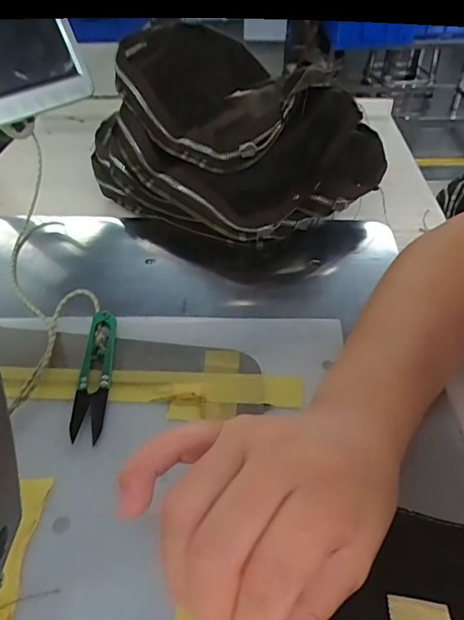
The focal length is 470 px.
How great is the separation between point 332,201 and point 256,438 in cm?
28.4

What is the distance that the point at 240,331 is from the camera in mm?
353

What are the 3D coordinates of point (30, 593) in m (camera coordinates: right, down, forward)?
(-0.100, 0.141, 0.232)

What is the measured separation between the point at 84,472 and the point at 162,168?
0.296m

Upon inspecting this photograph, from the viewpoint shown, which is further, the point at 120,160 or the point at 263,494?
the point at 120,160

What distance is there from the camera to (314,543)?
5.72 inches

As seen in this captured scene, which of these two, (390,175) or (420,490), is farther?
(390,175)

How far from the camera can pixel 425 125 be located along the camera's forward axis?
7.429 feet

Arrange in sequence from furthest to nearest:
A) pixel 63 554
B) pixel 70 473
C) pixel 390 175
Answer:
pixel 390 175, pixel 70 473, pixel 63 554

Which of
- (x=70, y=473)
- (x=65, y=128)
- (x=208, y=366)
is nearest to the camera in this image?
(x=70, y=473)

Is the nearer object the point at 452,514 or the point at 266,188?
the point at 452,514

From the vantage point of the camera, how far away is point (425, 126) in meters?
2.278

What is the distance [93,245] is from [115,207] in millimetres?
89

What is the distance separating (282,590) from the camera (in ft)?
0.455

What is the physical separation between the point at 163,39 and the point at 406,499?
1.558ft

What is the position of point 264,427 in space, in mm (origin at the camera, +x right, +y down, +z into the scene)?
(13, 46, 183)

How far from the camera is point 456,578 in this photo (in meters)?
0.229

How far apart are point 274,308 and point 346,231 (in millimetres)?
102

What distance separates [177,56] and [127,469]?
45.3 cm

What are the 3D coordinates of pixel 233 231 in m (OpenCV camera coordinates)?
(0.002, -0.068, 0.410)

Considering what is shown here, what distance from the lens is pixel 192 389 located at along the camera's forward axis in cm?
31.6

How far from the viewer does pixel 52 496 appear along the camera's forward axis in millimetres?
269

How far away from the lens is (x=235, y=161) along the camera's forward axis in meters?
0.394
